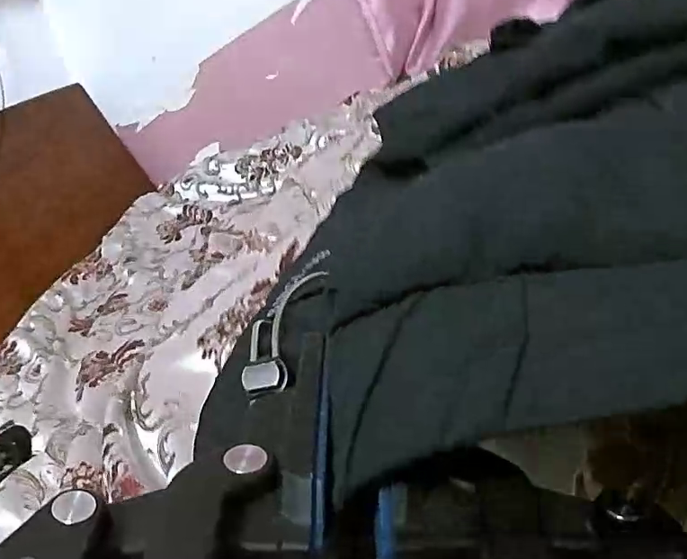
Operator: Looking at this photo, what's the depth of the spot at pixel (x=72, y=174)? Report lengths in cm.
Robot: ~136.4 cm.
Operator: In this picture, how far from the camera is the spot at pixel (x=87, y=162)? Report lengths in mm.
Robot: ~1433 mm.
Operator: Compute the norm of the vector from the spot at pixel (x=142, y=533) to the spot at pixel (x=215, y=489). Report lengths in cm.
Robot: ~1.3 cm.
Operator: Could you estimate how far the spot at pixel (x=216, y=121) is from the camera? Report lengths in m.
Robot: ~1.573 m.
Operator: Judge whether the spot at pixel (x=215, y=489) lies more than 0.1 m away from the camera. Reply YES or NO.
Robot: NO.
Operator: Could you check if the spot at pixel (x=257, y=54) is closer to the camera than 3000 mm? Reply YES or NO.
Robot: YES.
